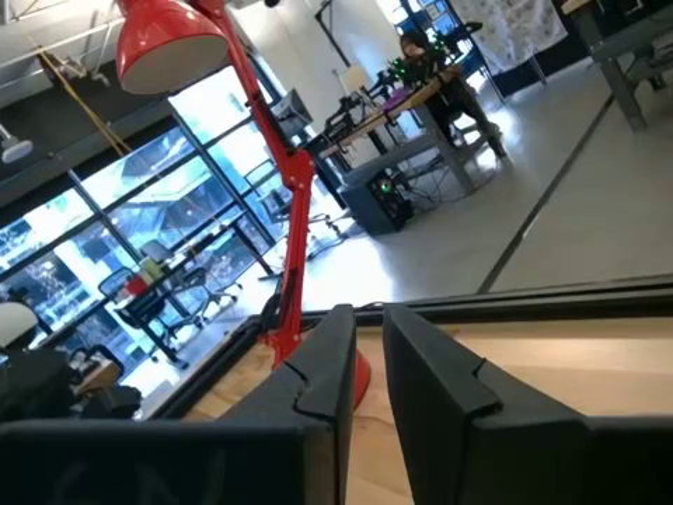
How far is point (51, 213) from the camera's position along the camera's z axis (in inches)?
144.65

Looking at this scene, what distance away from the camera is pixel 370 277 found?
287.8cm

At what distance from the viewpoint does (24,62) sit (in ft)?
11.20

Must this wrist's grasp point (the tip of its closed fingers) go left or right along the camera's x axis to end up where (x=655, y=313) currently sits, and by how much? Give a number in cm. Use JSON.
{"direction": "right", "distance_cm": 22.2}

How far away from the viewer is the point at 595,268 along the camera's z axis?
1.63 m

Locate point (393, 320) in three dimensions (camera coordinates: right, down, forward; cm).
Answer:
(1.2, 1.4, 9.5)

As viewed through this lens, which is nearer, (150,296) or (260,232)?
(150,296)

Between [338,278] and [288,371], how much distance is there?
3.16 meters

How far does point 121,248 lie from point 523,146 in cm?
331.7

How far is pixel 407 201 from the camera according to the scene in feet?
11.47

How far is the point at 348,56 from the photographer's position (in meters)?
3.98

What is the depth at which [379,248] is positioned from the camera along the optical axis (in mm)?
3221

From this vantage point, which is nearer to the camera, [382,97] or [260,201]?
[382,97]

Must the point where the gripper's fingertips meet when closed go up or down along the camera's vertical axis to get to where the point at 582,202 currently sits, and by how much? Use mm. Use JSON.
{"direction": "up", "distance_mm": 248}

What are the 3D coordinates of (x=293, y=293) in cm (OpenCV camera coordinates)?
(-4.8, 4.6, 50.9)

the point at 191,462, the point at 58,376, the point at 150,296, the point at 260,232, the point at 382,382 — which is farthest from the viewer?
the point at 260,232

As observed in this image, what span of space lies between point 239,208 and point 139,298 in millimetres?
1219

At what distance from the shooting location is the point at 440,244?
266.0 cm

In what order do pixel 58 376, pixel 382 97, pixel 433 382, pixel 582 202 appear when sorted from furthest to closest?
pixel 382 97 → pixel 582 202 → pixel 58 376 → pixel 433 382

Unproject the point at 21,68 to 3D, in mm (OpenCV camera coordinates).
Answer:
(-2401, -1407, 3423)

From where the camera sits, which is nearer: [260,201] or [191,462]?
[191,462]

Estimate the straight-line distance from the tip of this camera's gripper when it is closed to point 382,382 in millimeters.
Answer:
384

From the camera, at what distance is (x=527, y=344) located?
0.39 m

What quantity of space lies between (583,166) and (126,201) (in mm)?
3477

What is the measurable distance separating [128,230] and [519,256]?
3212 millimetres

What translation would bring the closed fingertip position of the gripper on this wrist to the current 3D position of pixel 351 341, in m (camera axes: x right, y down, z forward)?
(-0.007, -0.002, -0.026)

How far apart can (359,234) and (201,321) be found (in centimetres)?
153.0
